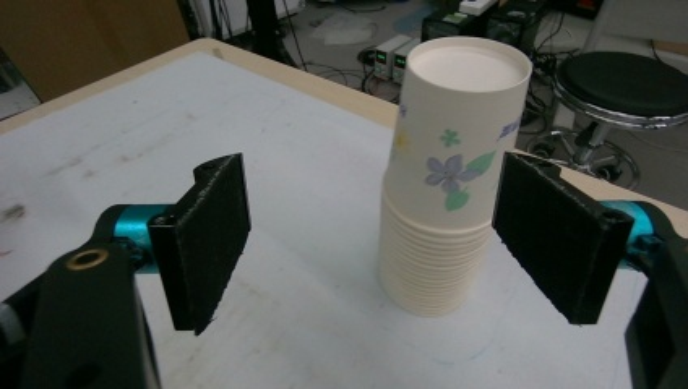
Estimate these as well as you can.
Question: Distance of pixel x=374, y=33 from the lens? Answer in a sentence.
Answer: The camera is 2.221m from pixel x=374, y=33.

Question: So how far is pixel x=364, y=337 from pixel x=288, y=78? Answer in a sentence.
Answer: They're about 0.432m apart.

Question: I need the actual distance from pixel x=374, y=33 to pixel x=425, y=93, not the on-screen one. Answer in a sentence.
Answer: It comes to 2.290m.

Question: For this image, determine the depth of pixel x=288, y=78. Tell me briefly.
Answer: Depth: 0.557m.

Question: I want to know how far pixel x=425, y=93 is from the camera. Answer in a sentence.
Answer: Pixel x=425, y=93 sits about 0.153m away.

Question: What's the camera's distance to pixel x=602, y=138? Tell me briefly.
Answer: 0.928m or so.

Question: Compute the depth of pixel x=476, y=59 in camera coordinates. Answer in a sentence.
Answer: It's 0.168m away.

